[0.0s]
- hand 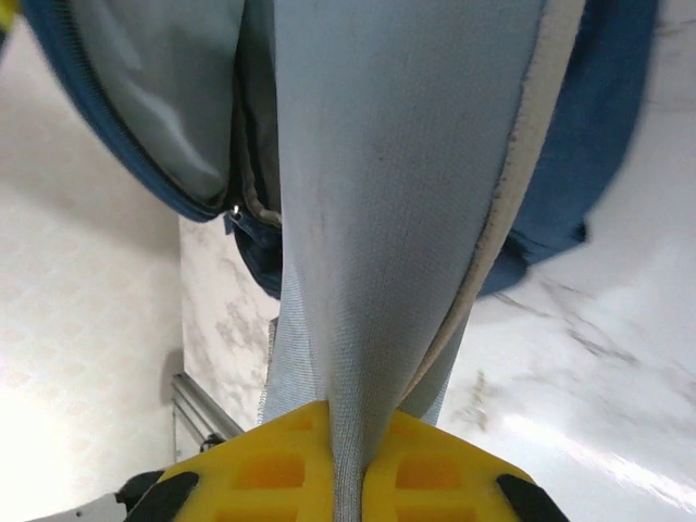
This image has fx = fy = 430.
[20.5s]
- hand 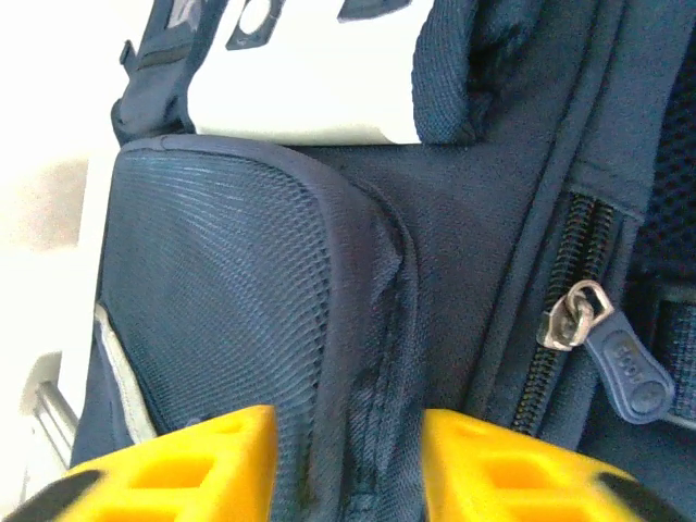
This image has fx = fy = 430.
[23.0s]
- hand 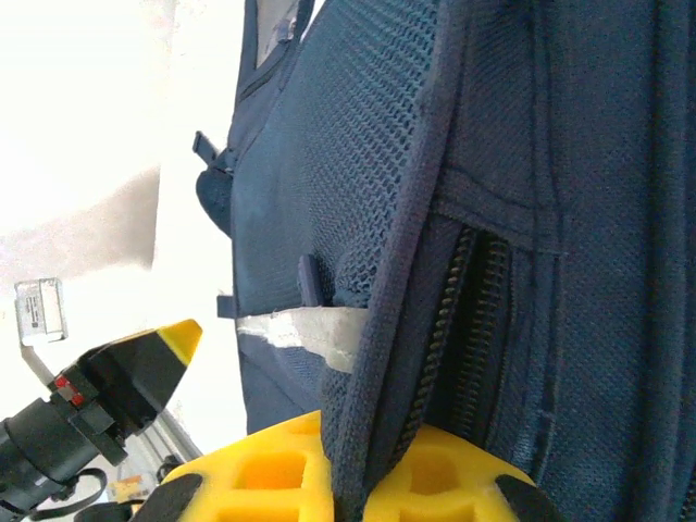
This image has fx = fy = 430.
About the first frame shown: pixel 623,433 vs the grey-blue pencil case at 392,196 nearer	the grey-blue pencil case at 392,196
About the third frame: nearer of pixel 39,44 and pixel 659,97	pixel 659,97
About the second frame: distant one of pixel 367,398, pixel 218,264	pixel 218,264
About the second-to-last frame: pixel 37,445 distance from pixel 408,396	0.76 m
